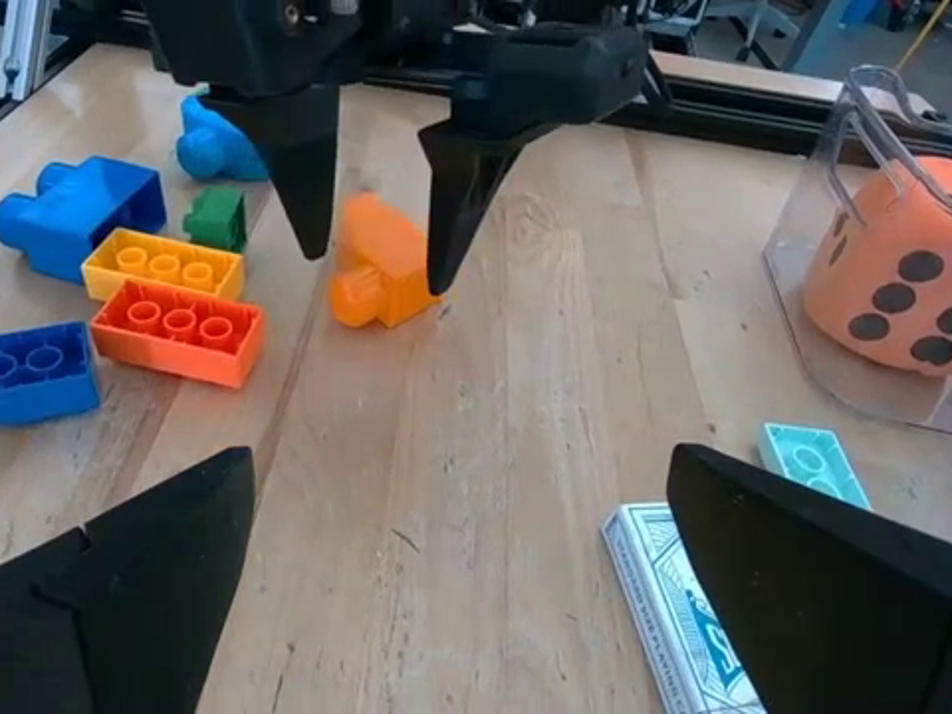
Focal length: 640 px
Dragging a cursor across the photo from the right edge to the left edge, which would it pass first, the orange dotted die at x=917, y=280 or the blue brick at x=22, y=373? Answer in JSON.
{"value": "the orange dotted die"}

Hand placement for shoving the blue brick at x=22, y=373 away from the gripper: right or left side of it, from the camera's view? Answer in JSON.
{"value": "right"}

Is less or more of the orange dotted die at x=917, y=280 found on the photo's left half than on its right half? Answer in JSON.
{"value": "less"}

